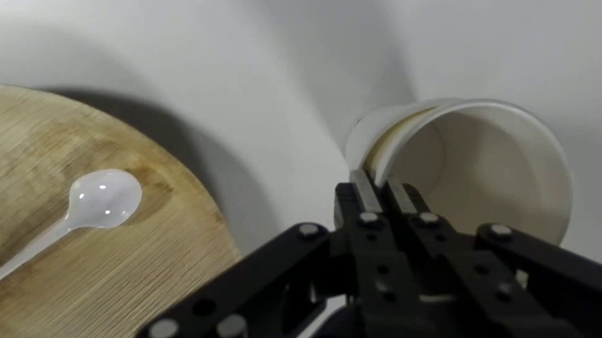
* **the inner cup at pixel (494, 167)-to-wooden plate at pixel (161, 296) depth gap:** 88 millimeters
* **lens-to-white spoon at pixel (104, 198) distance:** 253 millimeters
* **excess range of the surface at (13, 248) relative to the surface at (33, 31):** 42 millimeters
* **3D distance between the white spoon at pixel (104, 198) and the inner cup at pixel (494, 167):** 219 millimeters
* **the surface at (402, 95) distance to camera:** 259 millimeters
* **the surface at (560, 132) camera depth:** 270 millimeters
